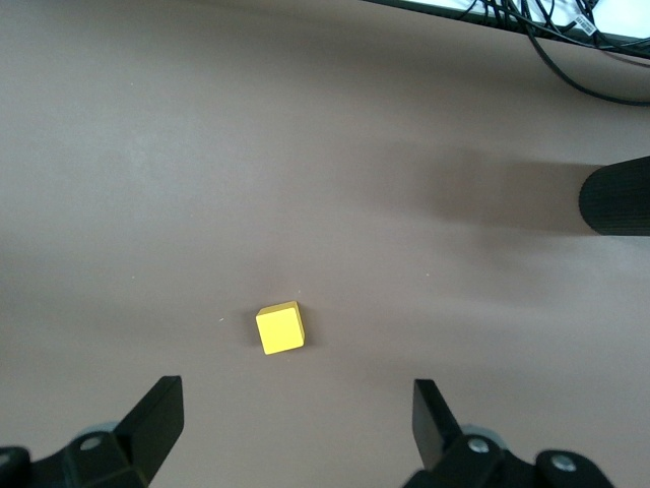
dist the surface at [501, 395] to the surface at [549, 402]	7 centimeters
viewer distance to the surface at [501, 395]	54 centimeters
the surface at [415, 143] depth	52 centimeters
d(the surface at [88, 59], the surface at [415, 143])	44 centimeters
